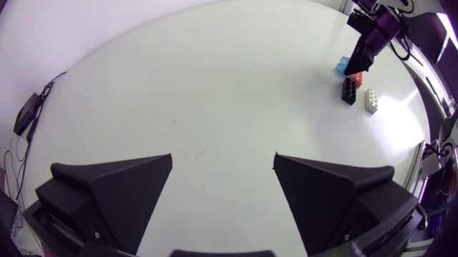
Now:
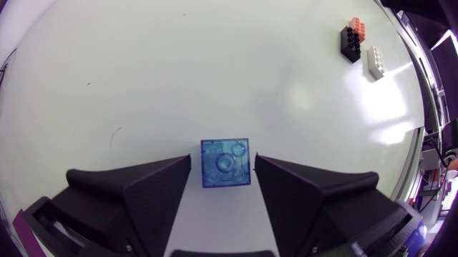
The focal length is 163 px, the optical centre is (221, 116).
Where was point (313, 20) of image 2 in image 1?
[322, 78]
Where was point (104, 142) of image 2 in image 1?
[190, 159]
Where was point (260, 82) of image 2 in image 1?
[287, 125]
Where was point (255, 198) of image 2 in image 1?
hidden
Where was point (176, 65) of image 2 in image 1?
[238, 115]
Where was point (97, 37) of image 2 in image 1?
[174, 89]
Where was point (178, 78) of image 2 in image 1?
[241, 124]
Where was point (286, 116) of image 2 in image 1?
[304, 144]
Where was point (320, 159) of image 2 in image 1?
hidden
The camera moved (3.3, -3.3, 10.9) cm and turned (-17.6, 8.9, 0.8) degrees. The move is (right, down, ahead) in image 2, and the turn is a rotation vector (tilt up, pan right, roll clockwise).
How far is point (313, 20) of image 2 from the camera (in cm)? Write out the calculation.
Match in image 1: (322, 78)
Lens distortion: too large to triangulate
Depth by eye ≈ 19.6 cm
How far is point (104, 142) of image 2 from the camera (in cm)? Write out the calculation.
Match in image 1: (190, 159)
Lens distortion: too large to triangulate
Depth by eye ≈ 13.0 cm
